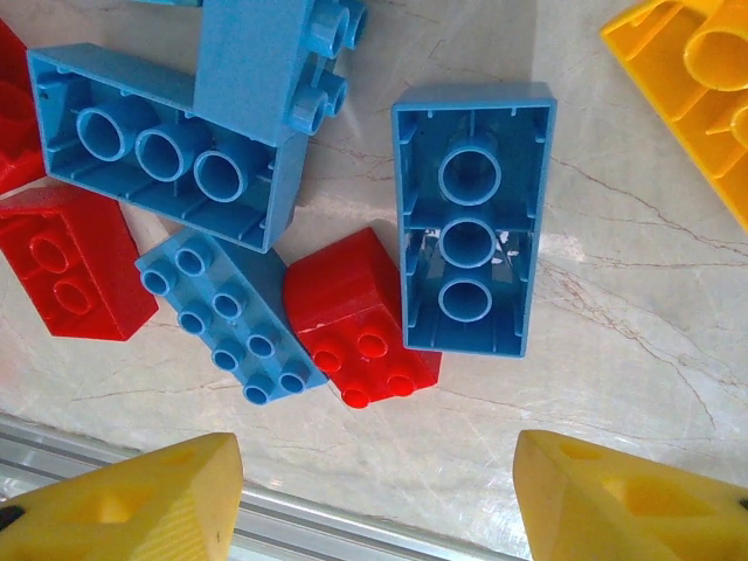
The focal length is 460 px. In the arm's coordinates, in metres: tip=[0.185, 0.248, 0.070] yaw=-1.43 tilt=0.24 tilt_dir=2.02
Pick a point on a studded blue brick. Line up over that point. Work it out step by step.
Studded blue brick: at (123, 137)
Going straight down, the gripper lands at: (405, 342)
Offset right in the picture ~ -0.070 m
Offset up in the picture ~ 0.052 m
Picture right, in the arm's axes = (cos(yaw), sin(yaw)) = (cos(-1.43), sin(-1.43)) = (0.140, -0.990)
Picture up, in the arm's axes = (-sin(yaw), cos(yaw)) = (0.990, 0.140)
Move = offset right * picture right + offset up * picture up = -0.070 * (0.140, -0.990) + 0.052 * (0.990, 0.140) = (0.042, 0.077) m
Goal = tip + move = (0.185, 0.248) + (0.042, 0.077) = (0.227, 0.325) m
Distance to move = sqrt(0.042**2 + 0.077**2) = 0.088 m
Already lined up (within 0.02 m)? 0.088 >= 0.02, so no
